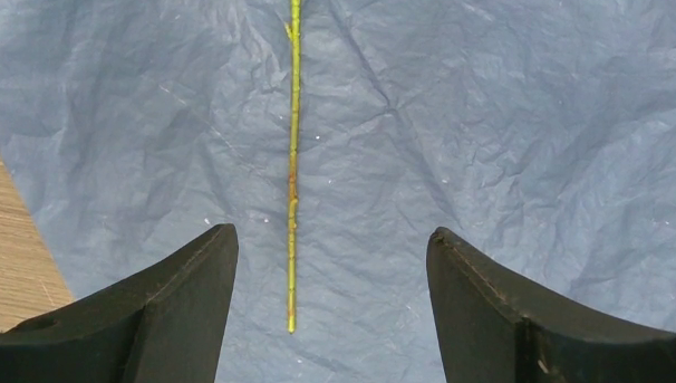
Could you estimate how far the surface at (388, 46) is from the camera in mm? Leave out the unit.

348

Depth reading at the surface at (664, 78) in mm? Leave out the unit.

339

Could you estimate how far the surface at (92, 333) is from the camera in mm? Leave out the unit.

69

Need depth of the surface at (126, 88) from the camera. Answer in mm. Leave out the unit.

344

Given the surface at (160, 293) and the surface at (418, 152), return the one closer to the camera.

surface at (160, 293)

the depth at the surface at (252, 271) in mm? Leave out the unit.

342

